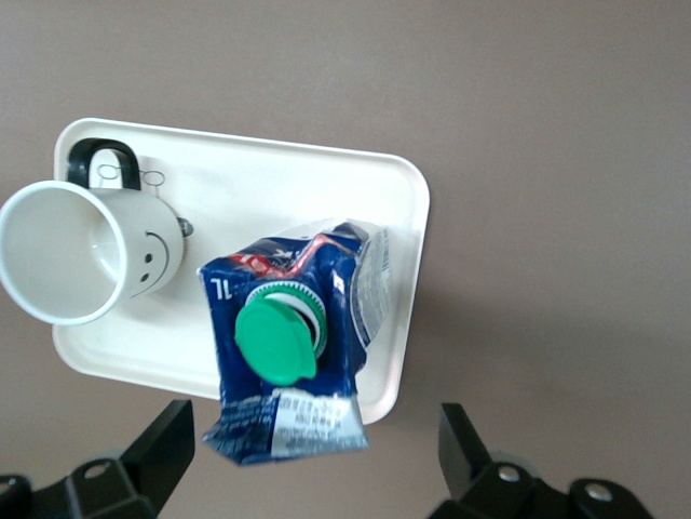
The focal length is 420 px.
- Which is it for the cup seen at (92, 252) to reach the milk seen at (289, 346): farther from the camera, or closer to it?
= closer
- Can you confirm whether the cup seen at (92, 252) is to the right of the gripper? (Y/N)
= N.
- With respect to the picture, does the milk seen at (289, 346) head down or up to reach the cup seen at (92, 252)?
= up
- In the picture, would the milk seen at (289, 346) be moved right or left to get to the cup seen at (92, 252)?
= left
